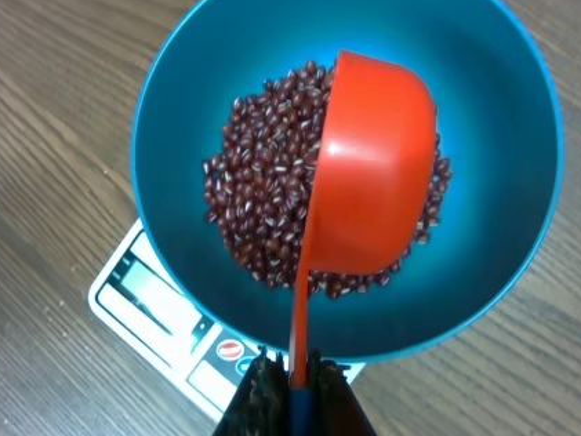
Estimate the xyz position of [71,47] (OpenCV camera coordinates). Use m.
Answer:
(-0.148, -0.115, 0.307)

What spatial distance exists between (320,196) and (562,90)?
23.5 centimetres

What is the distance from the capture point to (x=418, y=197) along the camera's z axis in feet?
0.36

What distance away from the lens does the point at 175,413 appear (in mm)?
271

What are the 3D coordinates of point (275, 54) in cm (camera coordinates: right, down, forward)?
(-0.8, -8.4, 23.0)

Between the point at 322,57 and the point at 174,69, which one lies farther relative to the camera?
the point at 322,57

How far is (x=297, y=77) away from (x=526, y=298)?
0.590ft

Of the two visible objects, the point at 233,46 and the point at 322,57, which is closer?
the point at 233,46

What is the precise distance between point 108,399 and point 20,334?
0.07 m

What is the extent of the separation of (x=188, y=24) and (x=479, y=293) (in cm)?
15.9

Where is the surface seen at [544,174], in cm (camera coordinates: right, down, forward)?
(9.6, -1.6, 16.5)

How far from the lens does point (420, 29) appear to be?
8.12 inches

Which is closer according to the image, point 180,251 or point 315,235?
point 315,235

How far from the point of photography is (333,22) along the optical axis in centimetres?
21.9

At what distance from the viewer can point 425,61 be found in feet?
0.72

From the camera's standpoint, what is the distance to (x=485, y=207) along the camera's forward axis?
20.2cm

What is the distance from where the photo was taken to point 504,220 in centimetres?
18.5

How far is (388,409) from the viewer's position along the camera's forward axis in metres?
0.26

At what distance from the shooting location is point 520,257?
0.16m

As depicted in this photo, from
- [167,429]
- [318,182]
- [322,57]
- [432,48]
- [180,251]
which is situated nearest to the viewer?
[318,182]

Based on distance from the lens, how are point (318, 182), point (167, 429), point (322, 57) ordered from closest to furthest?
1. point (318, 182)
2. point (322, 57)
3. point (167, 429)

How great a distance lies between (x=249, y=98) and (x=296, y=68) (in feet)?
0.10
